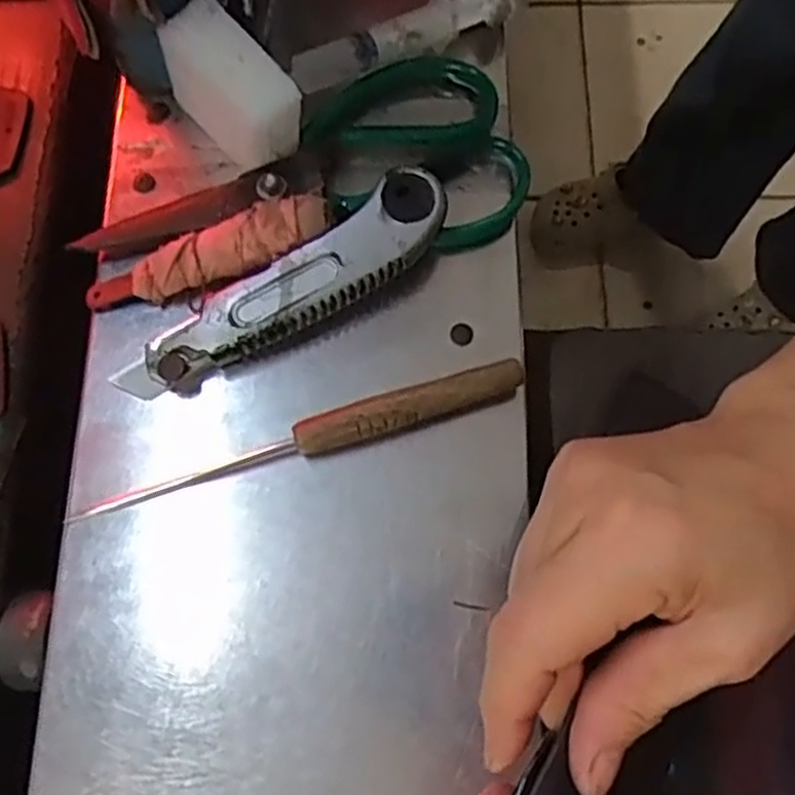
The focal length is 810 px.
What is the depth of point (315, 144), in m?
0.37
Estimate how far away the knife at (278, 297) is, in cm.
35.9
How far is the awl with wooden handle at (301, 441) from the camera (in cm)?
34.3
